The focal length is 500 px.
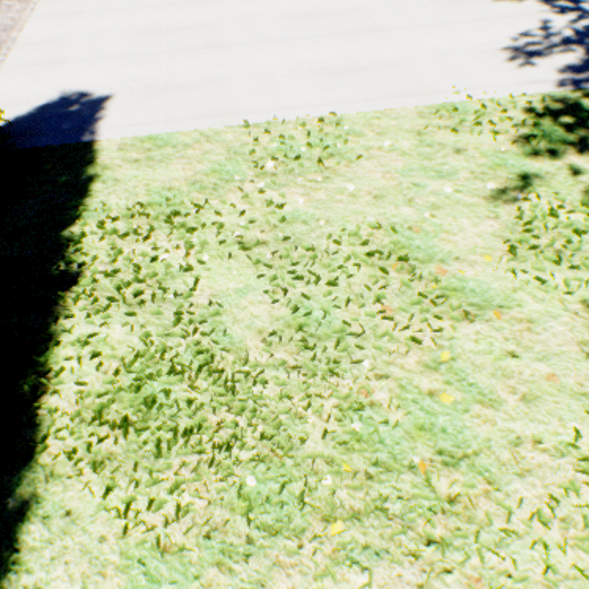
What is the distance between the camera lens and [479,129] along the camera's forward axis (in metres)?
6.66

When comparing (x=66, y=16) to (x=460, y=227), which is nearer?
(x=460, y=227)

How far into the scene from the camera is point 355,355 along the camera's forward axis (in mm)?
4176

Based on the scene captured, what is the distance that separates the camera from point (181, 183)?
19.4 feet

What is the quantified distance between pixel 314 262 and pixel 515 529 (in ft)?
8.91

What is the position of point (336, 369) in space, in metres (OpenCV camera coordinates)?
(0.32, 0.60, 4.08)

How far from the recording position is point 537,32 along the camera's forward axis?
28.9 feet

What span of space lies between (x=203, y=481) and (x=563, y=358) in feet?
9.70

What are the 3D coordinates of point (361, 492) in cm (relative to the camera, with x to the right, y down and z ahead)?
(44, 132, 339)

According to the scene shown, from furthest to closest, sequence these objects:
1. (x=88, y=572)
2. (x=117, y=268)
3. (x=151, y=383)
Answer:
(x=117, y=268) > (x=151, y=383) > (x=88, y=572)

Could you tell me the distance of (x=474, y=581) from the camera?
3026 millimetres

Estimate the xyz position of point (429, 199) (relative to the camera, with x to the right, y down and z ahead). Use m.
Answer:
(1.45, -1.04, 5.65)

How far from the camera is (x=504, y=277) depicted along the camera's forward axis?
4.80 metres

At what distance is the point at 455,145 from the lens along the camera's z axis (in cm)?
640

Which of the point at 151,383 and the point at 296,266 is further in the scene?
the point at 296,266

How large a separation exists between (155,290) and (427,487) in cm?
288

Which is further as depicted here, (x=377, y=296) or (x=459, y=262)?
(x=459, y=262)

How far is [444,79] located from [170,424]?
6532 mm

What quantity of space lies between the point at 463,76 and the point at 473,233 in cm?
367

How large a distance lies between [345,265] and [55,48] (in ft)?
24.6

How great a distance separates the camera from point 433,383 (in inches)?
157

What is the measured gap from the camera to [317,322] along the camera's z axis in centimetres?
443

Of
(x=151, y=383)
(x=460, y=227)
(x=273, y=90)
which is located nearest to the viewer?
(x=151, y=383)
